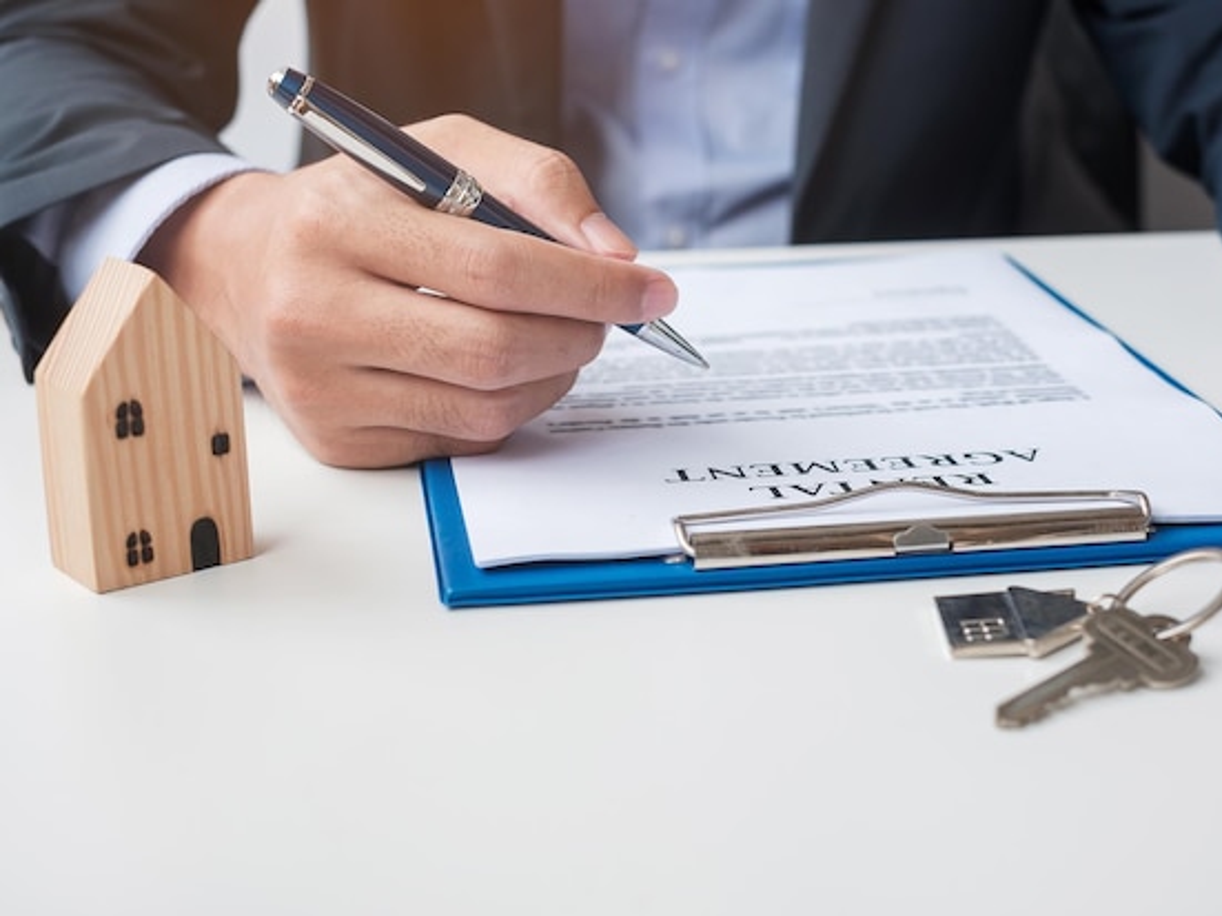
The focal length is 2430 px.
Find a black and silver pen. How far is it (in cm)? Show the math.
Position in the image: (420, 171)
Opposite edges: (273, 74), (704, 362)
Span in the image = sqrt((704 - 273)^2 + (362 - 74)^2) = 518 px
True span ≈ 12.3 cm
Depth = focal length * true span / span in the image = 2430 * 12.3 / 518 = 57.7 cm
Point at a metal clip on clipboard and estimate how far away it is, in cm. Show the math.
Position in the image: (912, 531)
Opposite edges: (677, 540), (1147, 513)
Span in the image = sqrt((1147 - 677)^2 + (540 - 513)^2) = 471 px
True span ≈ 10.9 cm
Depth = focal length * true span / span in the image = 2430 * 10.9 / 471 = 56.2 cm
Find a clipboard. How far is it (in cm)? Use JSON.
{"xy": [879, 544], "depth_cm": 56.3}
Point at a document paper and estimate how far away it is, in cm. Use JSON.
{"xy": [859, 411], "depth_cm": 64.5}
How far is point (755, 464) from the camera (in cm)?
60.4
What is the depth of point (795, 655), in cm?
52.5
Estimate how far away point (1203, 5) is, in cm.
91.7
